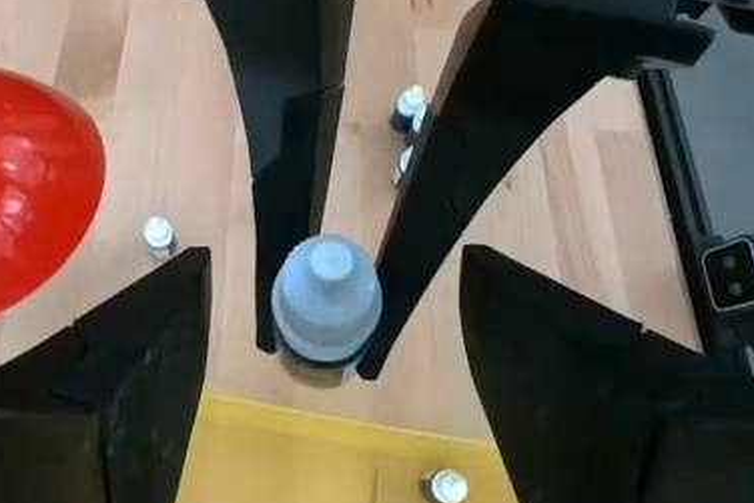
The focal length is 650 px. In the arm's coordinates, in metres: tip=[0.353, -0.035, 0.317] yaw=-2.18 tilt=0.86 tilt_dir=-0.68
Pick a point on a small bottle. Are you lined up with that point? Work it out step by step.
Small bottle: at (327, 297)
Where the gripper would land if lowered vertically: (342, 276)
Offset right in the picture ≈ -0.003 m
Offset up in the picture ≈ -0.006 m
Picture right, in the arm's axes = (cos(yaw), sin(yaw)) = (cos(-2.18), sin(-2.18)) = (-0.572, -0.820)
Picture up, in the arm's axes = (-sin(yaw), cos(yaw)) = (0.820, -0.572)
Move = offset right × picture right + offset up × picture up = -0.003 × (-0.572, -0.820) + (-0.006) × (0.820, -0.572) = (-0.003, 0.006) m
Goal = tip + move = (0.353, -0.035) + (-0.003, 0.006) = (0.350, -0.029) m
Length of the move = √((-0.003)² + 0.006²) = 0.007 m
Lined up (within 0.02 m)? 0.007 < 0.02, so yes
